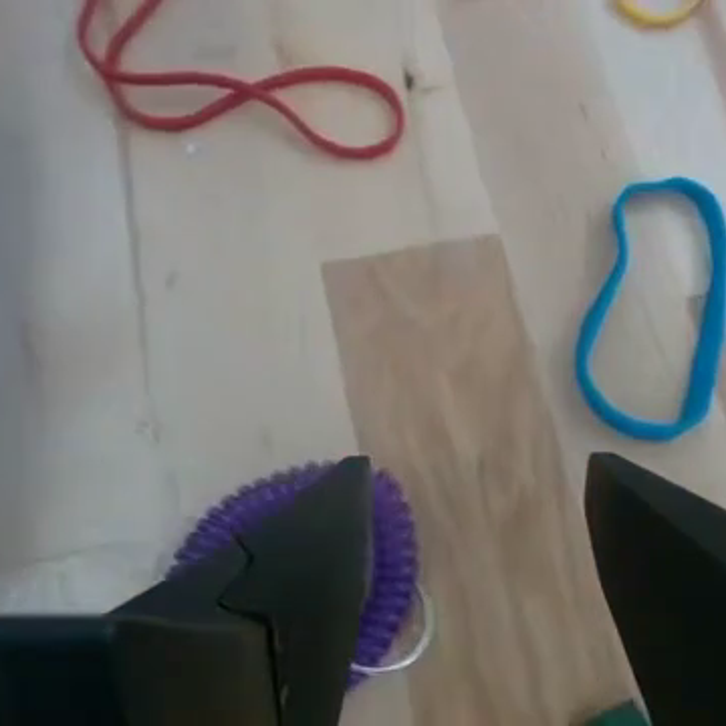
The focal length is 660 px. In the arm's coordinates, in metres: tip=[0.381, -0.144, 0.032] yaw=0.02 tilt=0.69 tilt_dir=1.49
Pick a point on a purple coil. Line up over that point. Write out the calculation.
Purple coil: at (398, 567)
Spot straight below the gripper: (458, 513)
Error right in the image: about -0.013 m
Error up in the image: about -0.013 m
Image right, in the arm's axes = (cos(yaw), sin(yaw)) = (cos(0.02), sin(0.02)) = (1.000, 0.020)
Image up, in the arm's axes = (-sin(yaw), cos(yaw)) = (-0.020, 1.000)
Move = error right * image right + error up * image up = -0.013 * (1.000, 0.020) + (-0.013) * (-0.020, 1.000) = (-0.013, -0.013) m
New position = tip + move = (0.381, -0.144) + (-0.013, -0.013) = (0.368, -0.157) m
Length of the move = sqrt((-0.013)^2 + (-0.013)^2) = 0.018 m
Lined up already (within 0.02 m)? 0.018 < 0.02, so yes
